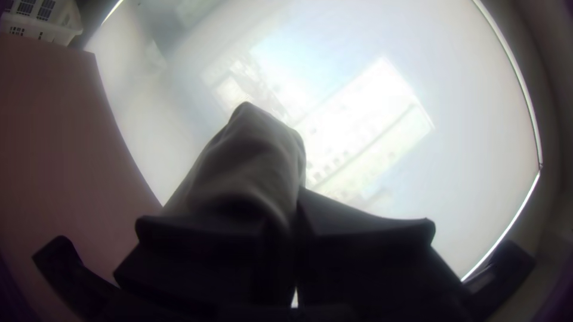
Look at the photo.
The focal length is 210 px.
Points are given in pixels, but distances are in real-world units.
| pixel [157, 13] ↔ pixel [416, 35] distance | 86 cm |
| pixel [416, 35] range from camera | 45 cm |
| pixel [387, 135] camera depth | 50 cm |
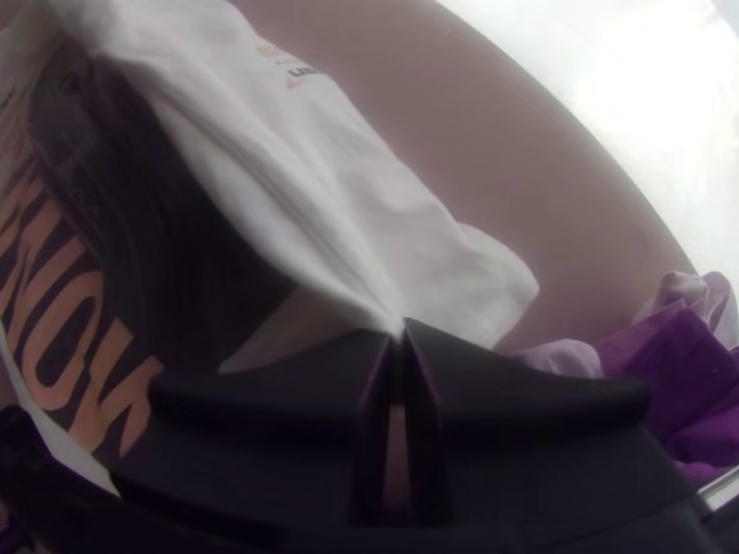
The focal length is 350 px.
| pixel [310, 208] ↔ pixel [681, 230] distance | 36 cm |
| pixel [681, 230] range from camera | 25 cm |
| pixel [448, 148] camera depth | 22 cm |
